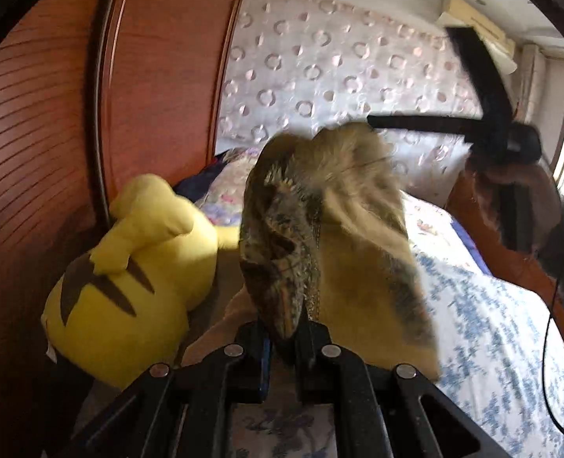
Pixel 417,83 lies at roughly one hundred forty-seven centimetres from the camera.
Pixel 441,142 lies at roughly one hundred sixty-six centimetres from the camera.
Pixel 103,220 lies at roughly forty-six centimetres from the camera.
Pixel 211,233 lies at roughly forty-three centimetres from the camera.
